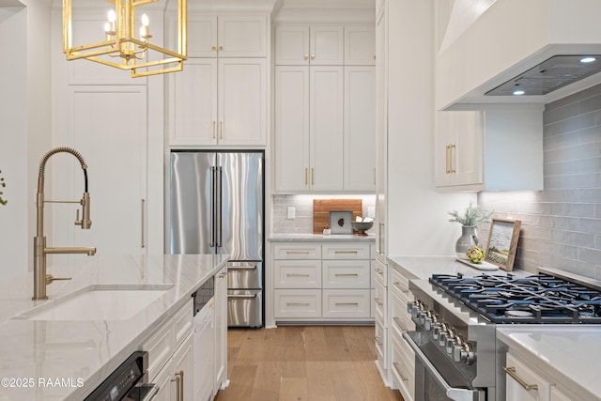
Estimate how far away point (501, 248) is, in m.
3.059
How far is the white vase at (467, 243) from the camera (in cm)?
321.3
